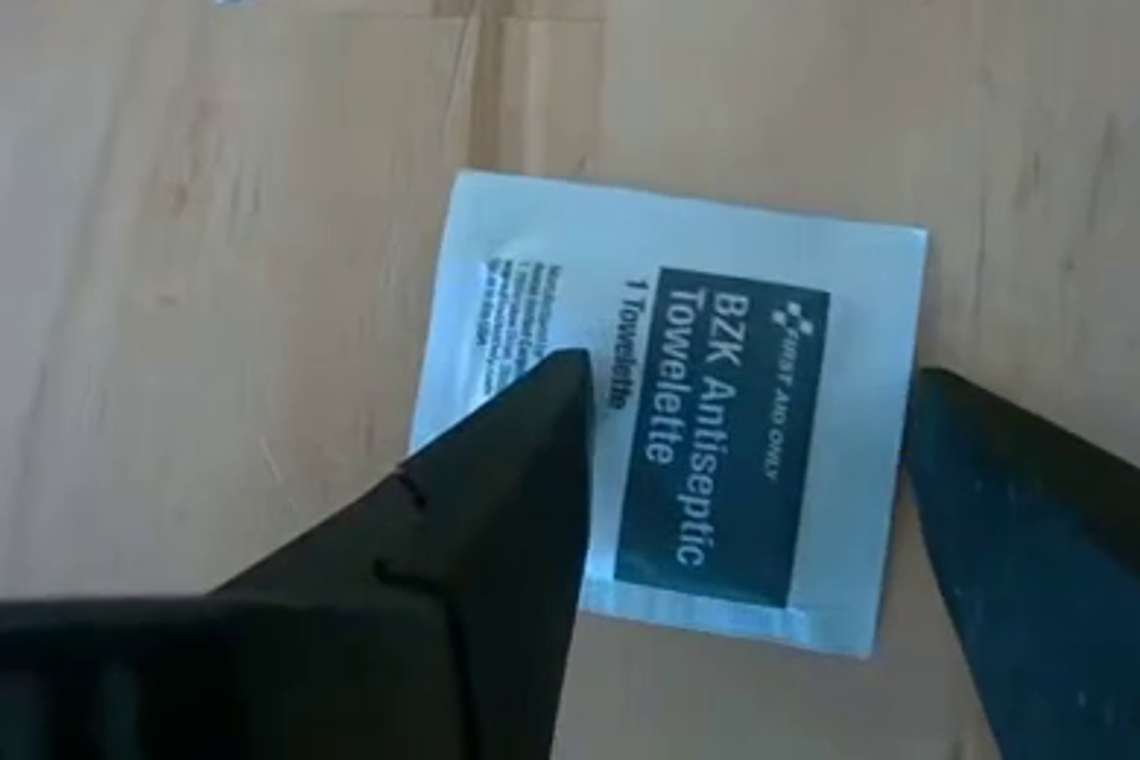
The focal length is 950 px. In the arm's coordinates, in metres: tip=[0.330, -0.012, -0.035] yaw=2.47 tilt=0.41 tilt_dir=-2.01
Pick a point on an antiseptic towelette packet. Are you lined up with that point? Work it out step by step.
Antiseptic towelette packet: pixel (676, 410)
Going straight down, the gripper lands at: (756, 405)
Gap right in the picture ≈ -0.009 m
Gap up in the picture ≈ 0.000 m
Picture right, in the arm's axes = (cos(yaw), sin(yaw)) = (cos(2.47), sin(2.47)) = (-0.783, 0.622)
Picture up, in the arm's axes = (-sin(yaw), cos(yaw)) = (-0.622, -0.783)
Move = gap right · picture right + gap up · picture up = -0.009 · (-0.783, 0.622) + 0.000 · (-0.622, -0.783) = (0.007, -0.006) m
Goal = tip + move = (0.330, -0.012) + (0.007, -0.006) = (0.337, -0.018) m
Distance to move = √(0.007² + (-0.006)²) = 0.009 m
Lined up (within 0.02 m)? 0.009 < 0.02, so yes
